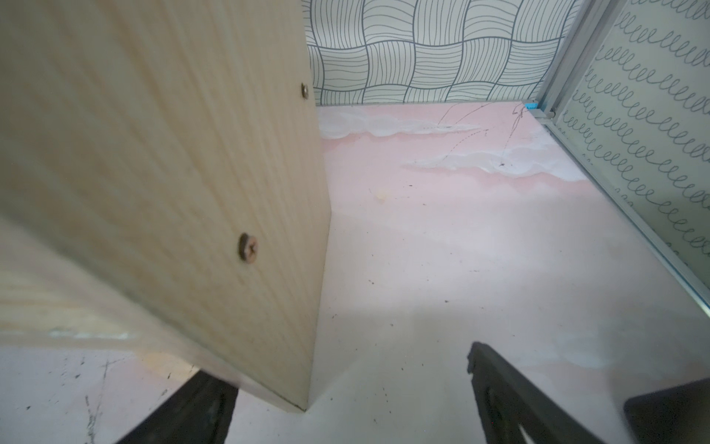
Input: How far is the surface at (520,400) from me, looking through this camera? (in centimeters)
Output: 6.7
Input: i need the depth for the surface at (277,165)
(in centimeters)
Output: 9.8
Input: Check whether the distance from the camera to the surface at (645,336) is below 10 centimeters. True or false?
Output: false
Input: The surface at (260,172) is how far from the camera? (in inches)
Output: 3.2
